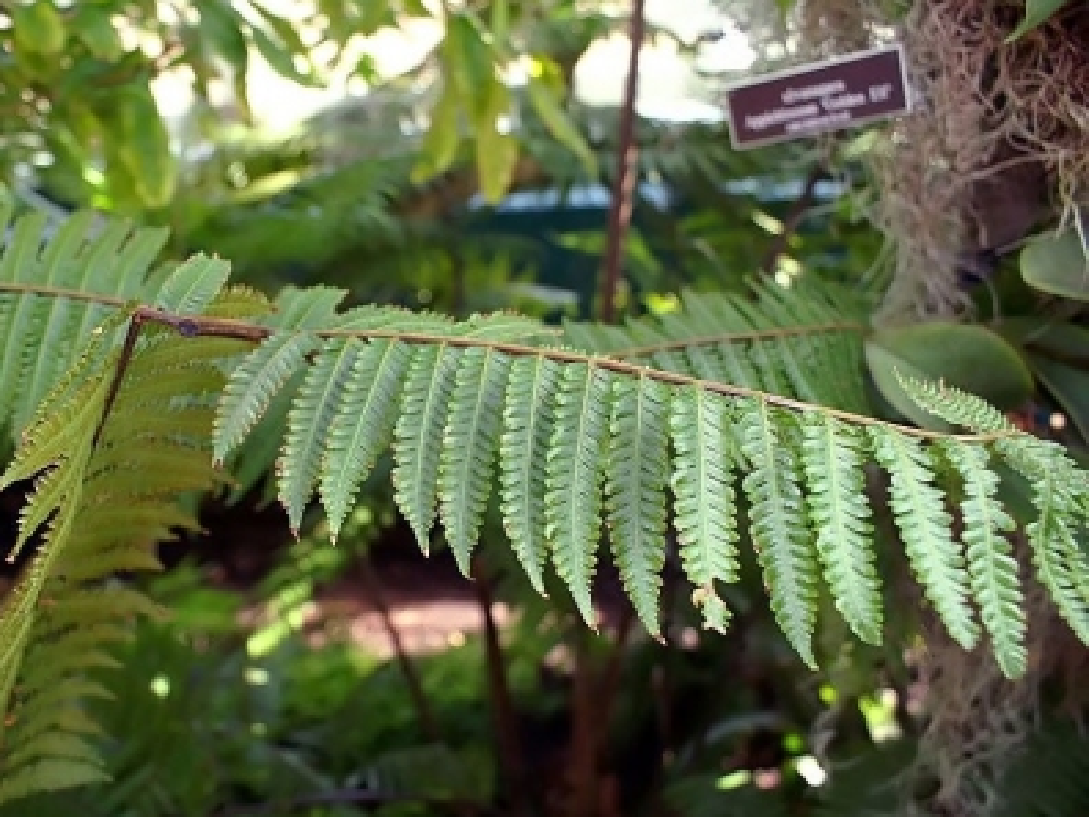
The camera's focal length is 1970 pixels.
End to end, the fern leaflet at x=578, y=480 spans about 0.093 metres.
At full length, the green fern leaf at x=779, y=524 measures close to 0.096 metres.
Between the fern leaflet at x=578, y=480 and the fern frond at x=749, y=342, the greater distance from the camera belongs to the fern frond.
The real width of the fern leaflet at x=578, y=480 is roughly 0.020 metres.
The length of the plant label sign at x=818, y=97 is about 0.090 metres.
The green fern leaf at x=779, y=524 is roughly 0.019 metres across.
